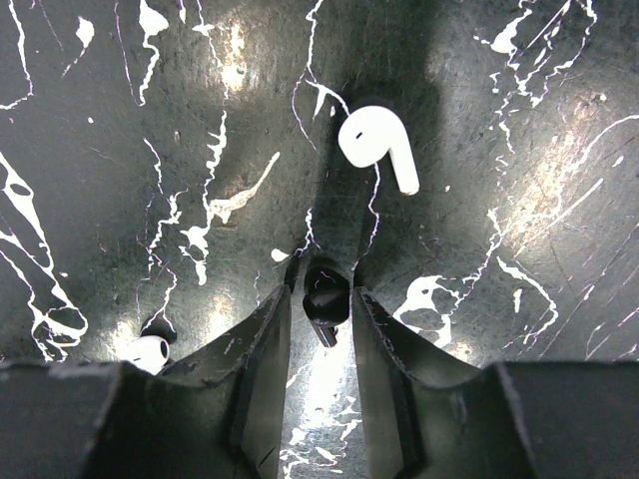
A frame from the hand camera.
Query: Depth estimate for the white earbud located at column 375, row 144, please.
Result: ~10.9 cm.
